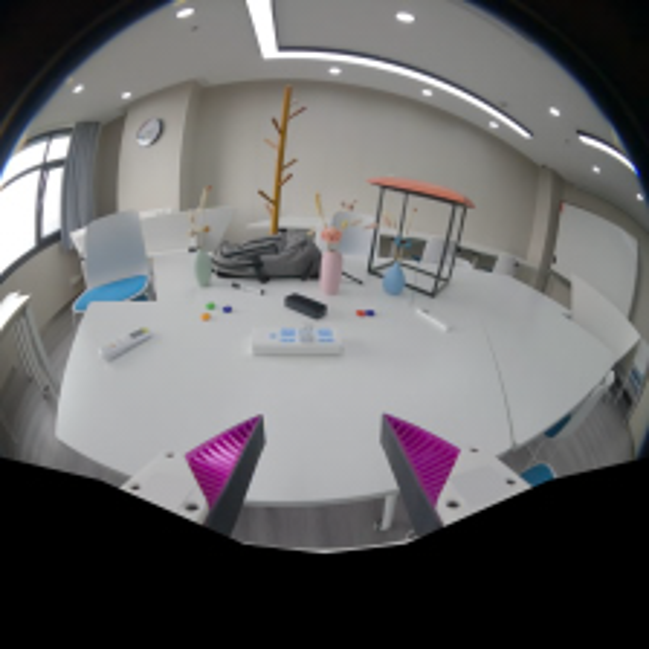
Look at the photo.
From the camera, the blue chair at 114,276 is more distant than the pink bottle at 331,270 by 0.14 metres.
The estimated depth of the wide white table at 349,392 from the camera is 0.50 metres.
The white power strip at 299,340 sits 0.59 metres from the camera.
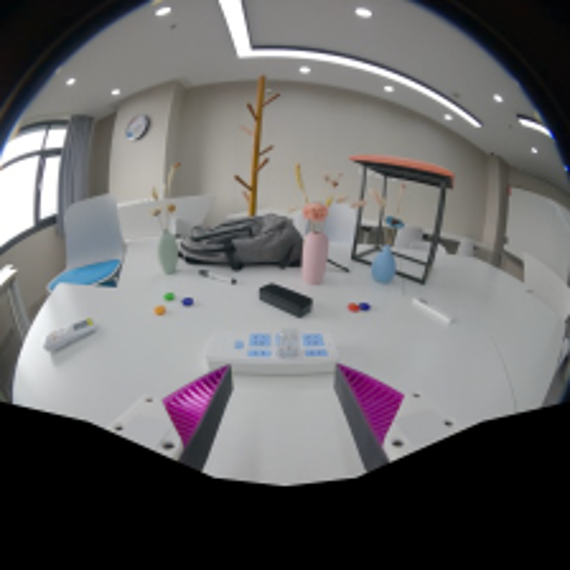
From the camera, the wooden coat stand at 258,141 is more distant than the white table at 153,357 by 0.78 metres.
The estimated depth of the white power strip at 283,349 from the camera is 0.33 metres.
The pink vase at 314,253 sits 0.64 metres from the camera.
